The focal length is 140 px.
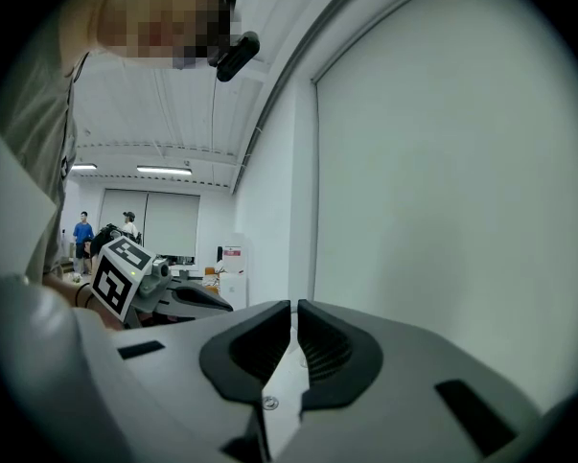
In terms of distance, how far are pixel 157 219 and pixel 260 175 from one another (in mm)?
4279

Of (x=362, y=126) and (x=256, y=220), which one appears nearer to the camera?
(x=362, y=126)

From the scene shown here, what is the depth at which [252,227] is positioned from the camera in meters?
1.55

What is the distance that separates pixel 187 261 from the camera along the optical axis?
3.90 m

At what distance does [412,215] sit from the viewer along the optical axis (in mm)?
347

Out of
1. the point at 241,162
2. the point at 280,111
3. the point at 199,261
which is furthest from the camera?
the point at 199,261

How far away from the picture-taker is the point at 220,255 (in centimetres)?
365.2

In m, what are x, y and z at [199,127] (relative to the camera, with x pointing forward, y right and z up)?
(1.738, -1.367, 1.589)

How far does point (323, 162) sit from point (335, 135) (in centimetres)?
16.1

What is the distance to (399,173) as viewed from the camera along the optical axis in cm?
38.5

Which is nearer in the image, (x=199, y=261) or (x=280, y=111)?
(x=280, y=111)

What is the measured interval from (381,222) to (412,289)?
0.23 m

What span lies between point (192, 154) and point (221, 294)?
254.3 cm

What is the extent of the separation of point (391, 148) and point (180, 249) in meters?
5.07

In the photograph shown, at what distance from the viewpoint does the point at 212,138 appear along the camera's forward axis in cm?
204.5

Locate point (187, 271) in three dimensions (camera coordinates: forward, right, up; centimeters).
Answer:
(378.5, -304.6, -120.3)

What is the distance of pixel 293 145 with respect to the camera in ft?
2.49

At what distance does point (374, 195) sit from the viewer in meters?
0.47

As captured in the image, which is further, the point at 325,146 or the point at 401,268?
the point at 325,146

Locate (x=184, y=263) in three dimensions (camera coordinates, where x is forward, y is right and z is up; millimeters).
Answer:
(3867, -3197, -965)

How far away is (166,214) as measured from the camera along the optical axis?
12.055ft

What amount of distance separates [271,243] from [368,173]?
68.7 cm

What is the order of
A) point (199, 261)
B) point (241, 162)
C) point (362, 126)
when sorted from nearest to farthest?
point (362, 126) < point (241, 162) < point (199, 261)
